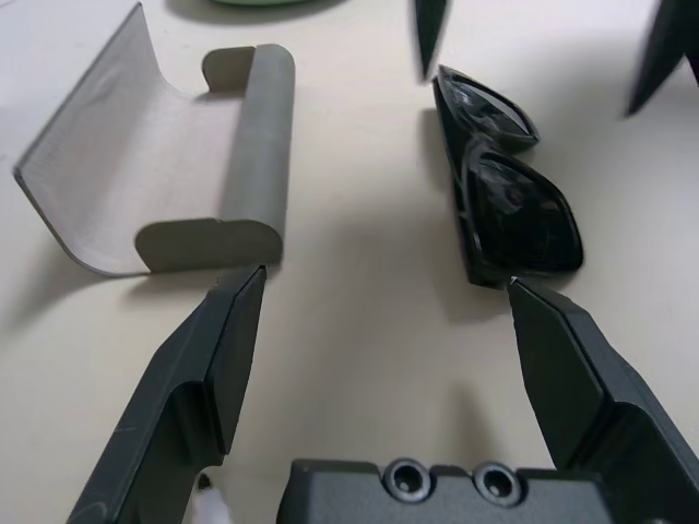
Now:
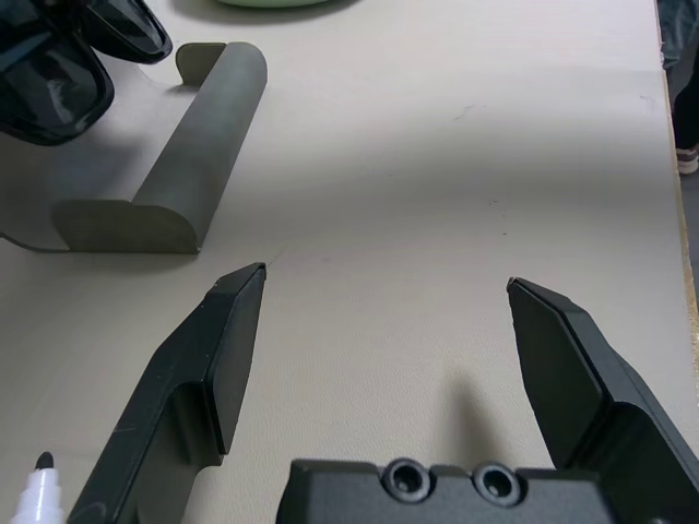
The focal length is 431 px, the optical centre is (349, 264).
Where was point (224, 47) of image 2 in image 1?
[254, 51]
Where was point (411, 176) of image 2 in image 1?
hidden
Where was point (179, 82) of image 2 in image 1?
[206, 89]
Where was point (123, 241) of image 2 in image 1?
[207, 258]
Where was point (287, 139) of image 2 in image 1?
[333, 137]
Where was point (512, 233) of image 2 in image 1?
[579, 209]
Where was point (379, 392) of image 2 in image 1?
[499, 376]
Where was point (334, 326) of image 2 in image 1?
[437, 319]
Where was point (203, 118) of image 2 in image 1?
[259, 125]
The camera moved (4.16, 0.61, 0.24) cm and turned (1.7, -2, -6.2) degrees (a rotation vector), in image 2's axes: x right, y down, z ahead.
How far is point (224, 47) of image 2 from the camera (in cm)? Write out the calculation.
In image 1: (254, 51)
Lens distortion: small
Corrected for the turn = (254, 51) rotated by (-1.7, 2, 6.2) degrees = (293, 60)
Shift in x = 293 − 224 = 69 px
Pixels from centre = 293 − 349 = -56 px
Depth = (focal length × move right − pixels from centre × move ahead) ÷ shift = (431 × 4.16 − (-56) × 0.24) ÷ 69 = (1792.96 − (-13.44)) ÷ 69 = 1806.4 ÷ 69 = 26.2 cm
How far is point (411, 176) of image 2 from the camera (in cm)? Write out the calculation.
In image 1: hidden, so can't triangulate
Depth ≈ 21.7 cm
